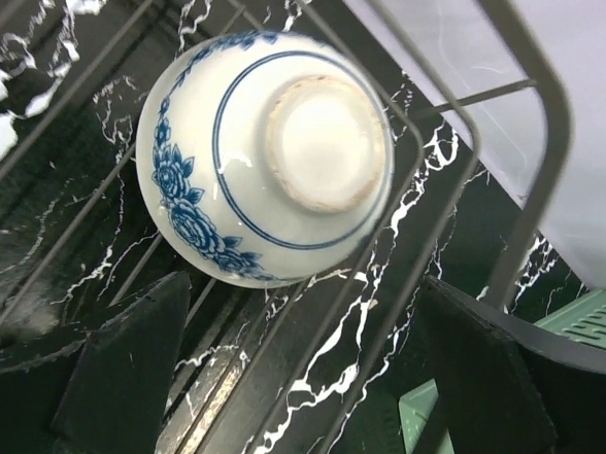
1. Is distance camera to the spot at <425, 41> smaller than 11 cm? Answer in JSON.
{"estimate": false}
2. What distance is the spot at <517, 147> from the camera at in cm? No need to be exact. Answer in JSON.
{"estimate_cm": 28}
3. Is it the spot at <592, 61> or the spot at <558, 344> that's farther from the camera? Answer in JSON.
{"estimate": "spot at <592, 61>"}
4. Depth of the spot at <523, 377> from the viewer in cm? No need to be exact. Answer in JSON.
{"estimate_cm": 8}
